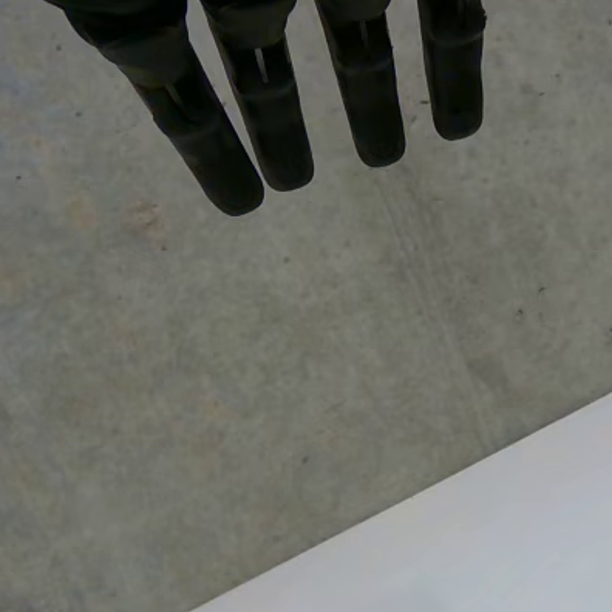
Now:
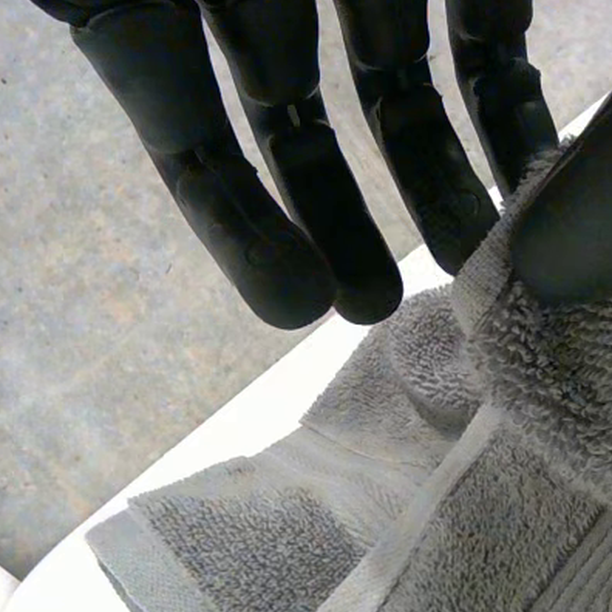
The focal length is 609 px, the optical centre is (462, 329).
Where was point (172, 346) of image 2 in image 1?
[232, 509]
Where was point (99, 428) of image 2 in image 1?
[143, 571]
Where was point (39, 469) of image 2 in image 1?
[77, 598]
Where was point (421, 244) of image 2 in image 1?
[485, 458]
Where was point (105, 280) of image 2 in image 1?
[192, 437]
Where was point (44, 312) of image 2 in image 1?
[129, 456]
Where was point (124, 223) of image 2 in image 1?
[225, 390]
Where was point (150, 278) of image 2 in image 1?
[232, 443]
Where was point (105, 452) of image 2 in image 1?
[141, 594]
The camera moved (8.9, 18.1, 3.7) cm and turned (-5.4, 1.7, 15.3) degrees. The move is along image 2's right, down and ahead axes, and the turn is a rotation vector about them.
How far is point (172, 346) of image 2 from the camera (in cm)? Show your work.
Same point in image 1: (232, 509)
Lens distortion: small
Without the rotation = (232, 509) rotated by (5.4, -1.7, -15.3) degrees = (265, 505)
Parallax in y = 505 - 346 = 159 px
Pixels from centre = 505 - 329 = 176 px
Depth = (focal length * move down - pixels from centre * move ahead) / parallax = (609 * 18.1 - 176 * 3.7) / 159 = (11022.9 - 651.2) / 159 = 10371.7 / 159 = 65.2 cm
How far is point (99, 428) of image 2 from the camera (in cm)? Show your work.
Same point in image 1: (143, 571)
Lens distortion: small
Without the rotation = (143, 571) rotated by (5.4, -1.7, -15.3) degrees = (199, 585)
Parallax in y = 585 - 428 = 157 px
Pixels from centre = 585 - 329 = 256 px
Depth = (focal length * move down - pixels from centre * move ahead) / parallax = (609 * 18.1 - 256 * 3.7) / 157 = (11022.9 - 947.2) / 157 = 10075.7 / 157 = 64.2 cm
